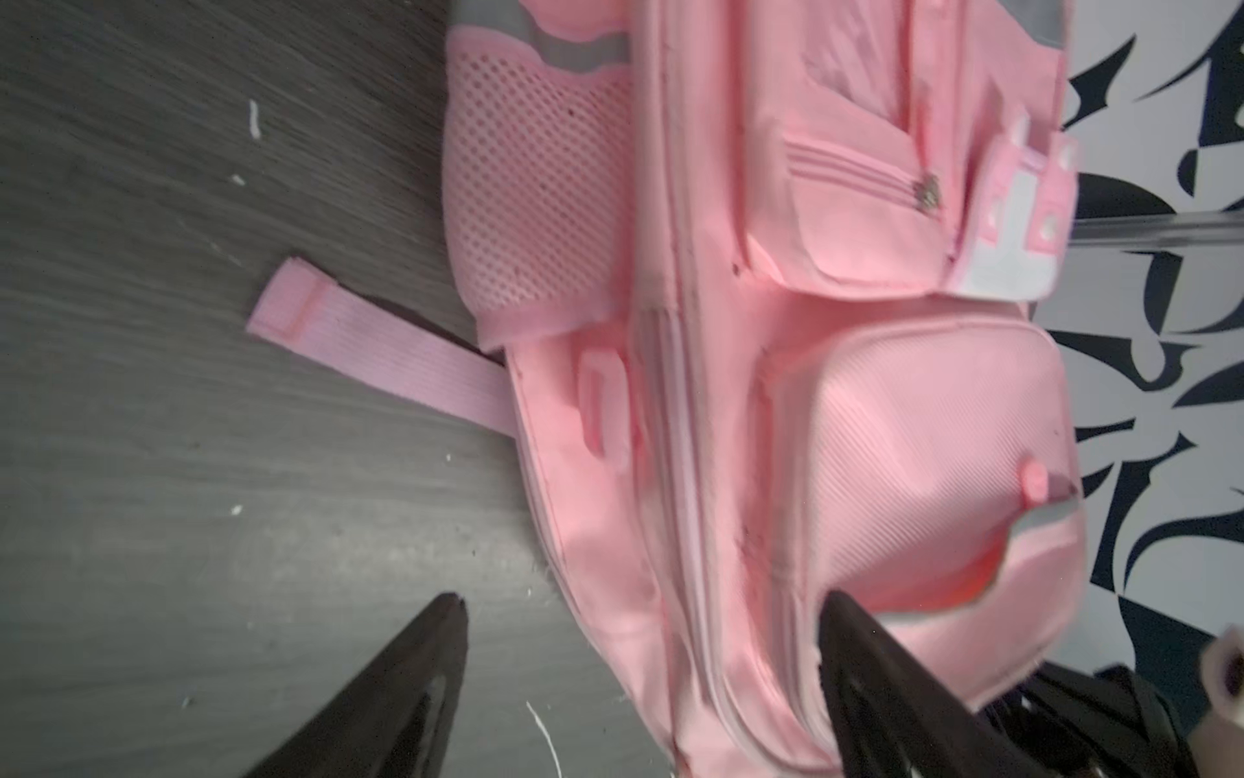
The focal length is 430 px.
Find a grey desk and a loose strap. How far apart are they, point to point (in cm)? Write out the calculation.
Grey desk: pixel (169, 472), depth: about 13.6 cm
Loose strap: pixel (376, 344), depth: about 16.2 cm
Difference across the image: about 6.3 cm
Depth difference = 16.2 - 13.6 = 2.6 cm
Distance = sqrt(difference across the image^2 + depth difference^2) = sqrt(6.3^2 + 2.6^2) = 6.8 cm
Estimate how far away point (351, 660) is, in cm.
17.7
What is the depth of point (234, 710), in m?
0.157
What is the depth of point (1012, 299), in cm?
22.0
